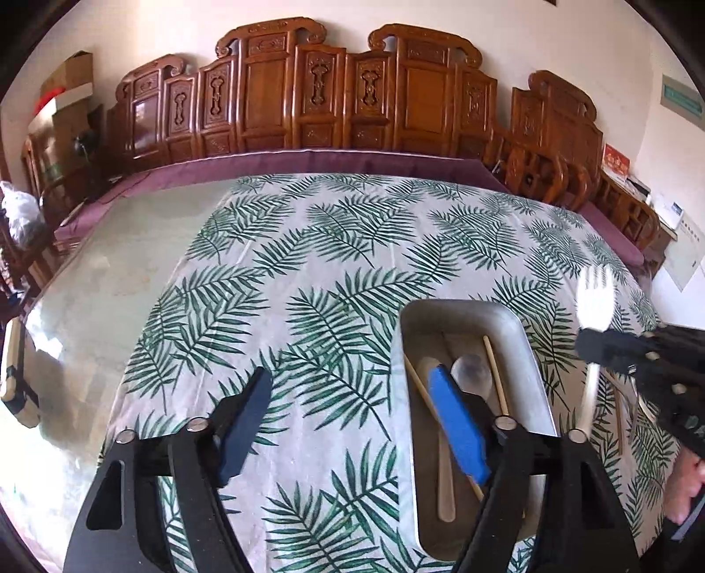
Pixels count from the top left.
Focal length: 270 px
Which has the larger depth value, the pale spoon at 445,467 or the spot at 362,190?
=> The spot at 362,190
What's the depth to the metal tray at 532,367?
=> 189 millimeters
how far is the metal tray at 532,367 from the pale spoon at 445,467 in real life
=> 110 millimeters
What's the distance to the spot at 444,404 from the camera position?
=> 104 millimeters
Is the spot at 319,80 or the spot at 187,411 the nearer one?
=> The spot at 187,411
What distance separates the spot at 276,175 from the camera?
=> 532 millimeters
